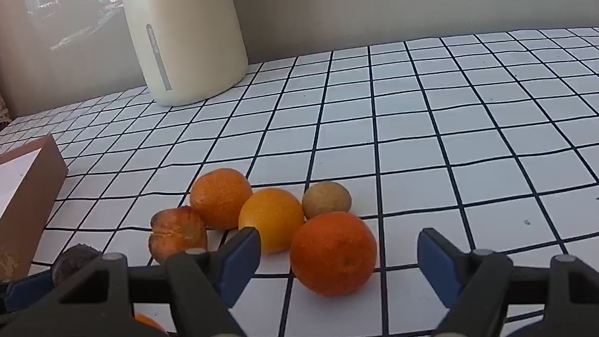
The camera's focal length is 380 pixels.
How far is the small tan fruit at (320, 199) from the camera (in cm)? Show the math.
Real size ≈ 2.7 cm
Opposite edges: (301, 203), (349, 194)
Size in the image = √((349 − 301)² + (203 − 194)²) = 49 px
Distance from the camera = focal length × real size ÷ size in the image = 380 × 2.7 ÷ 49 = 20.9 cm
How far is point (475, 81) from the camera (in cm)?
34.9
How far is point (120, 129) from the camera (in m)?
0.40
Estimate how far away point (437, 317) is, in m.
0.15
